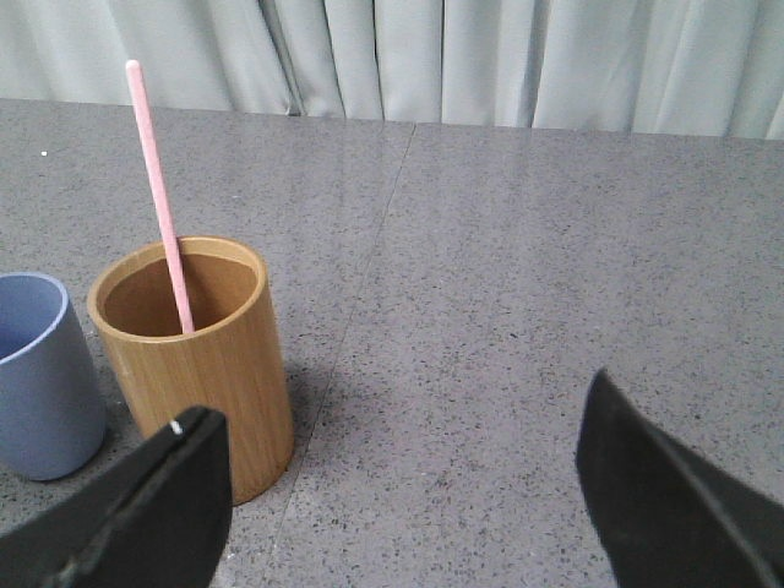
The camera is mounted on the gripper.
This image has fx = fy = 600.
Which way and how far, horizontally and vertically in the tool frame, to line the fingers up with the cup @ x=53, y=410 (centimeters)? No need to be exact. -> Move 18 cm left and 11 cm down.
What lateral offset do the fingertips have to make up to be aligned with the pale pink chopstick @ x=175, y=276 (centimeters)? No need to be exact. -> 11 cm left, more or less.
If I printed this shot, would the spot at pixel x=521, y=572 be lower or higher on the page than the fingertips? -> In the shot, the spot at pixel x=521, y=572 appears lower than the fingertips.
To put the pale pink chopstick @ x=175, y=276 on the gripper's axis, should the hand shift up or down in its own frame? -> It's down in the gripper's frame.
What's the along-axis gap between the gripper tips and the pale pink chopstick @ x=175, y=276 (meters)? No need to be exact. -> About 0.19 m.
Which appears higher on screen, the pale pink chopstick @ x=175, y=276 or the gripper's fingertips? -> The pale pink chopstick @ x=175, y=276 is higher in the picture.
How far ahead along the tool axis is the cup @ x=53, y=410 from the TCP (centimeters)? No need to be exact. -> Close to 18 cm.
